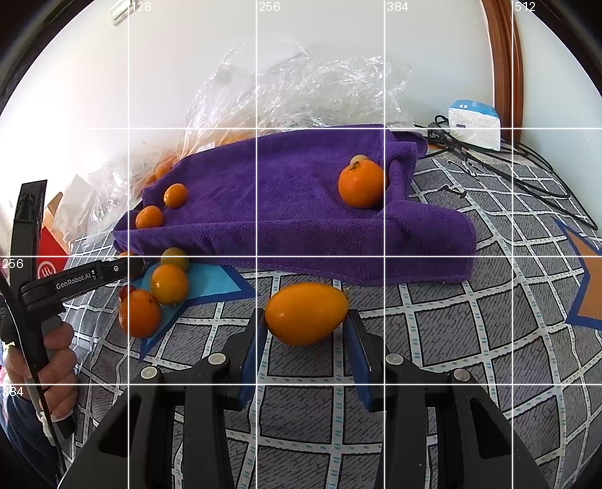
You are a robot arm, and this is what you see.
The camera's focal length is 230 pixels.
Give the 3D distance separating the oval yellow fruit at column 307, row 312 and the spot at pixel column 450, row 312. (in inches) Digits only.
3.4
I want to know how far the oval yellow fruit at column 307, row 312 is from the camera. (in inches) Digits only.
4.0
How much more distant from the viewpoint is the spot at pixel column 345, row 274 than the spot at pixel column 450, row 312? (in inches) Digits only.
1.3
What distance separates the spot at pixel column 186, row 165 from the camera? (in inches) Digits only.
13.2
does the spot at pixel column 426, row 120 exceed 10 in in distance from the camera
yes
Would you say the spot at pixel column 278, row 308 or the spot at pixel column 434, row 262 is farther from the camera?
spot at pixel column 434, row 262
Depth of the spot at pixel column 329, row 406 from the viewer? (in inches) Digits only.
3.9
